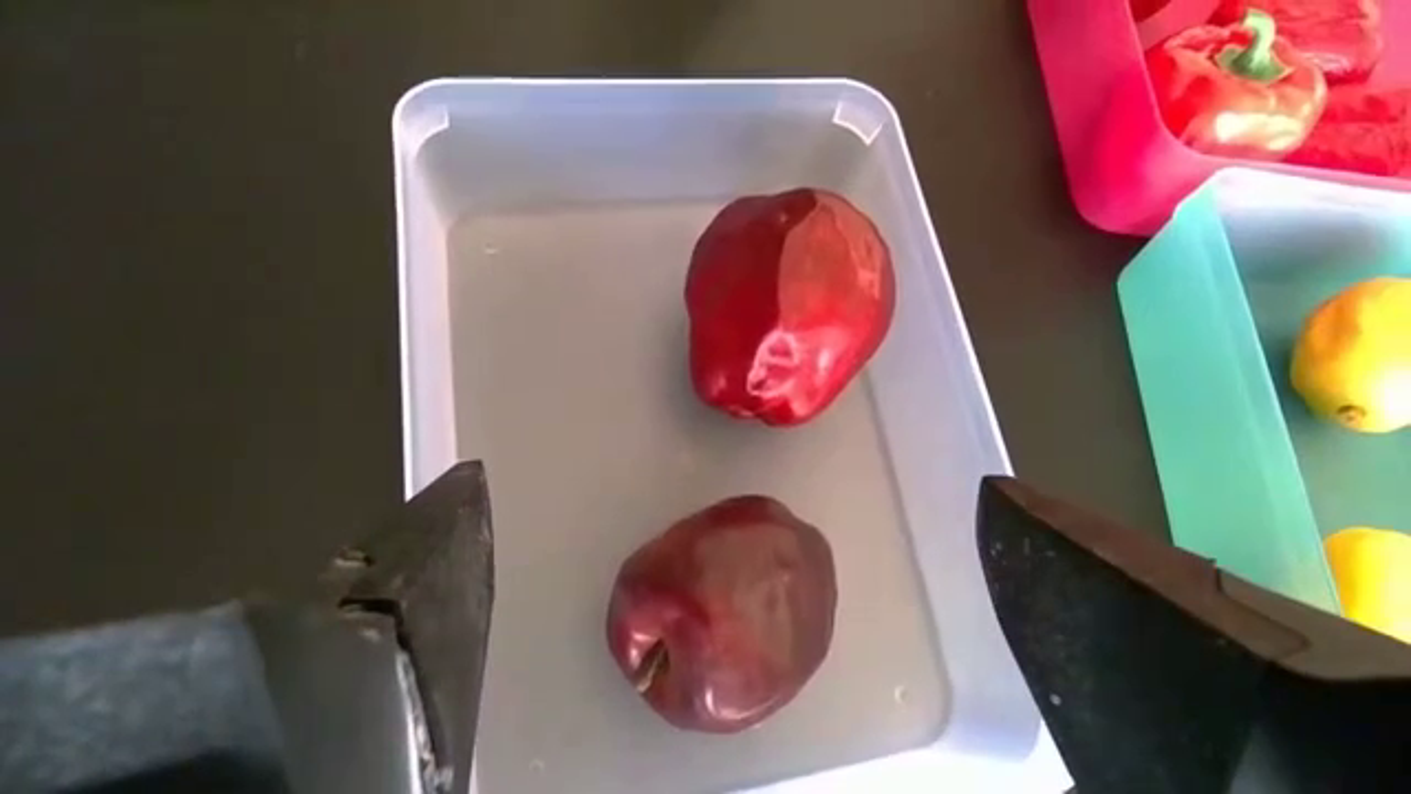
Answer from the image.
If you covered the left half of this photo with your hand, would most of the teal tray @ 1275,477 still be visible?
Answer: yes
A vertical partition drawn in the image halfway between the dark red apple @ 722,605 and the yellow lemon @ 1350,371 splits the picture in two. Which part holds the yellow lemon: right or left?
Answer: right
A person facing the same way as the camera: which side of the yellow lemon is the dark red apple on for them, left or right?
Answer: left
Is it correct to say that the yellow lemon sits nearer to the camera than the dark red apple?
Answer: no
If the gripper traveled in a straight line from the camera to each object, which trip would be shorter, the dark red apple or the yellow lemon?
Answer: the dark red apple
